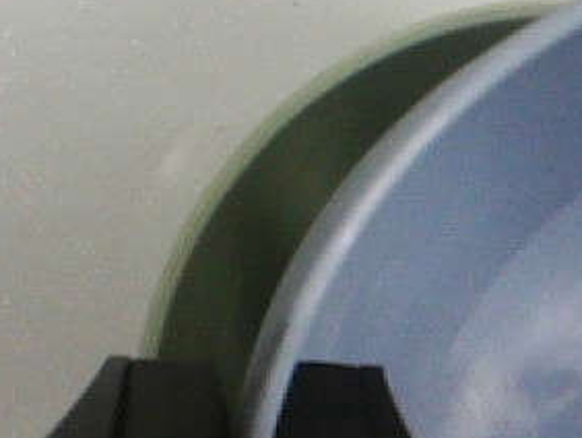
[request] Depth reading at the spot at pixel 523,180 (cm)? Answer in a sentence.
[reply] In this image, the depth of the spot at pixel 523,180 is roughly 15.0cm.
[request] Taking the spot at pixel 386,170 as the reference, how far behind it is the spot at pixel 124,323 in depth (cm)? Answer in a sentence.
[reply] The spot at pixel 124,323 sits deeper in the scene than the spot at pixel 386,170, by 7.9cm.
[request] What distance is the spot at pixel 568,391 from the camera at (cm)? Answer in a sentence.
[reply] The distance from the camera to the spot at pixel 568,391 is 17.0cm.
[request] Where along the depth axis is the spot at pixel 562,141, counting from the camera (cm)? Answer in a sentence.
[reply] Relative to the camera, the spot at pixel 562,141 sits at a depth of 14.7cm.
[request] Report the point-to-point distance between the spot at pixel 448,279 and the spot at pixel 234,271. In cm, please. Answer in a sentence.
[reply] distance from the spot at pixel 448,279 to the spot at pixel 234,271 is roughly 4.3cm
